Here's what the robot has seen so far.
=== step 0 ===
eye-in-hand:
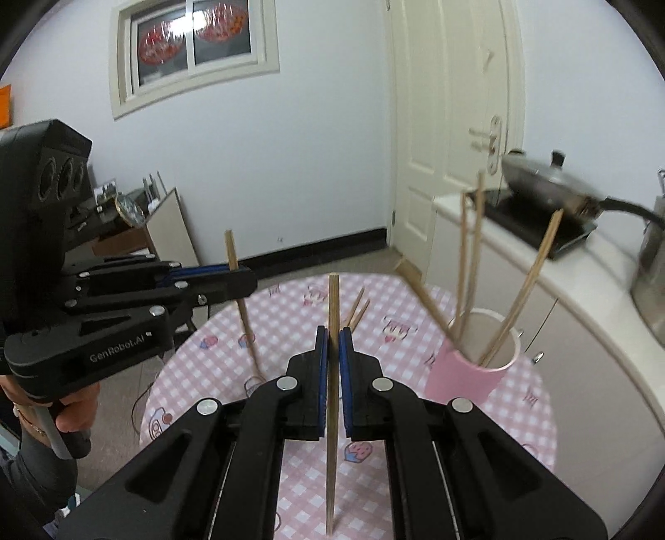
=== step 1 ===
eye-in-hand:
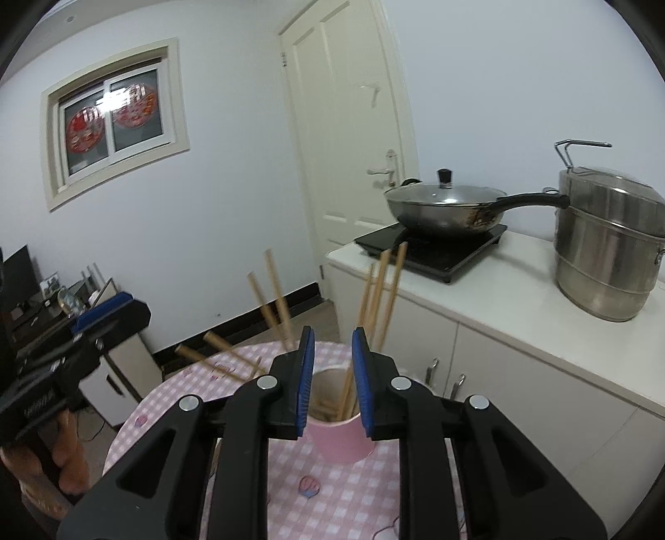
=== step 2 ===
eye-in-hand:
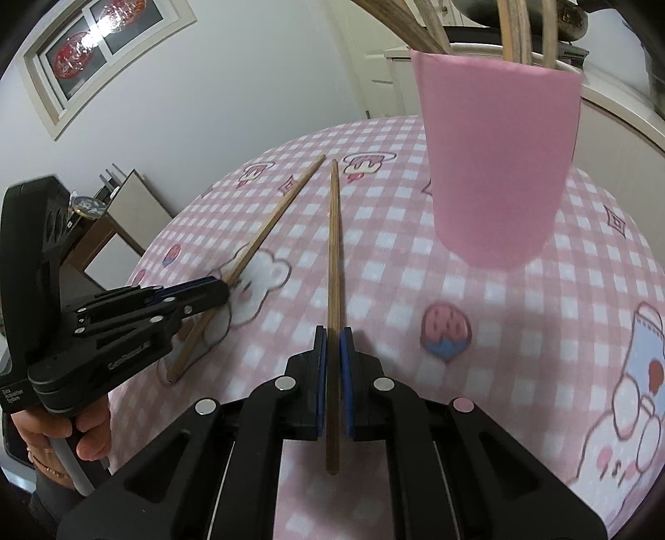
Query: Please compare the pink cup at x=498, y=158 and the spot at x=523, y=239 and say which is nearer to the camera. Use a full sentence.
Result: Between the pink cup at x=498, y=158 and the spot at x=523, y=239, the one more in the foreground is the pink cup at x=498, y=158.
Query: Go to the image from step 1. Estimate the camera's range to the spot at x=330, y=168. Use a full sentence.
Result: Measured from the camera, the spot at x=330, y=168 is 1342 mm away.
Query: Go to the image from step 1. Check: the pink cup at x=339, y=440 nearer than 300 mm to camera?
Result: Yes
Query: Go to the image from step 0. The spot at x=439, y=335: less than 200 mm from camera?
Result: No
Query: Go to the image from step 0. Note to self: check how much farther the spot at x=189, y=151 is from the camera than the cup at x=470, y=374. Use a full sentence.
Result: Depth-wise, the spot at x=189, y=151 exceeds the cup at x=470, y=374 by 1010 mm.
